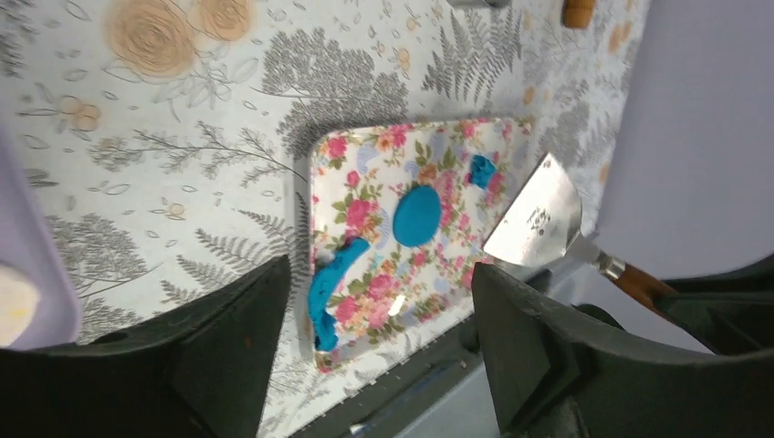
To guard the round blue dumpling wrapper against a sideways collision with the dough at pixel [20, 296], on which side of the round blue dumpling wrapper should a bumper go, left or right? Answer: left
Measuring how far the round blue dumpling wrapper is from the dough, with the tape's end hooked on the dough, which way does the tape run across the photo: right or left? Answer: right
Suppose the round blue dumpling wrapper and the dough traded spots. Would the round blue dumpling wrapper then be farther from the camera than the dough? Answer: no
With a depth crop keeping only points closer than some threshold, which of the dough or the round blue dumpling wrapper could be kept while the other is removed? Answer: the dough
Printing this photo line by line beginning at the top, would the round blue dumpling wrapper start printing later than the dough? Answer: no
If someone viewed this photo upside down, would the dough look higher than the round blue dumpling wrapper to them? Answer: yes
